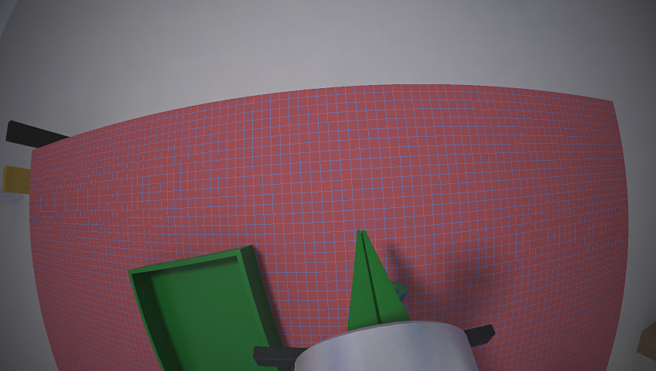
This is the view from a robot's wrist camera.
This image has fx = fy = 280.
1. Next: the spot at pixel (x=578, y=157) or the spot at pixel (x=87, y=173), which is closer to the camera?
the spot at pixel (x=578, y=157)
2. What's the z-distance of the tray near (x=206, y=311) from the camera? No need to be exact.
237 mm
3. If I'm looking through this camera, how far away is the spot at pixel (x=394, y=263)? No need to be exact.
232 mm
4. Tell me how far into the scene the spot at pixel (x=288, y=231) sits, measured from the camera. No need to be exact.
241 mm
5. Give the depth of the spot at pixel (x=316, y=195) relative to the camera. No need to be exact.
241 mm
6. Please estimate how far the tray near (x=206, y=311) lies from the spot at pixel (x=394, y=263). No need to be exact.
187 mm
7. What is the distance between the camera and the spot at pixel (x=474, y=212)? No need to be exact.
230 mm
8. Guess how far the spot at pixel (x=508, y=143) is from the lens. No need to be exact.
232 mm
